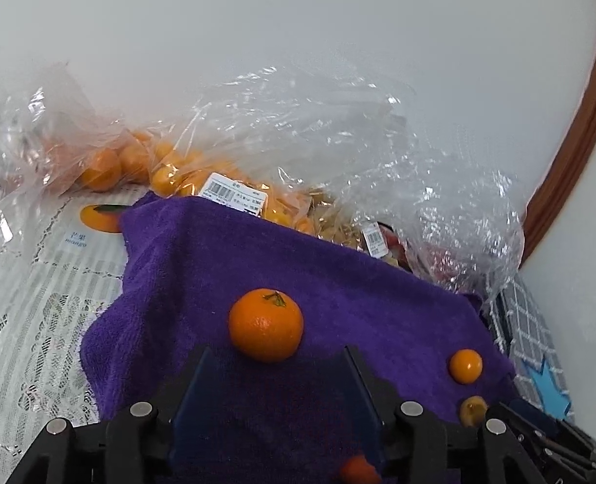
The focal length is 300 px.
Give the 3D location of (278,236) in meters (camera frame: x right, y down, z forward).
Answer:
(-0.015, -0.004, 0.233)

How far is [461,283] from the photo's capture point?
0.348 metres

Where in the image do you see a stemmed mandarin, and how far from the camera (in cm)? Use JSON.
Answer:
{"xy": [265, 324], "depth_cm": 15.0}

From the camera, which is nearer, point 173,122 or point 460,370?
point 460,370

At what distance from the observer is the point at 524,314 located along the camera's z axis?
37.4cm

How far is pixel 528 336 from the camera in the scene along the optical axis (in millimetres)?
350

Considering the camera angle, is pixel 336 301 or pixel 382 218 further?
pixel 382 218

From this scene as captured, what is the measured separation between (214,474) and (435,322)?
0.267 metres

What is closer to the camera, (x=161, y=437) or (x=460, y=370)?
(x=161, y=437)

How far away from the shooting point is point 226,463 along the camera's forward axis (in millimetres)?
105

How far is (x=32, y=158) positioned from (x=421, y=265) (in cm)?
39.1

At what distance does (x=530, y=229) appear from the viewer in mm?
547

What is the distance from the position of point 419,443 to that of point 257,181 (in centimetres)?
26.1

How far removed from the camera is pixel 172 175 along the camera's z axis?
0.827ft

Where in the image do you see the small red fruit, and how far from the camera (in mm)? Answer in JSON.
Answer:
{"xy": [359, 474], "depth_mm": 116}

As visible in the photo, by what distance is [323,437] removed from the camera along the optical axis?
5.50 inches

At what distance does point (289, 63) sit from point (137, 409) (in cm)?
35.8

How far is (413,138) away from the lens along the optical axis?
1.192 ft

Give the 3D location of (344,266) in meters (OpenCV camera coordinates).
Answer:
(0.040, 0.021, 0.257)
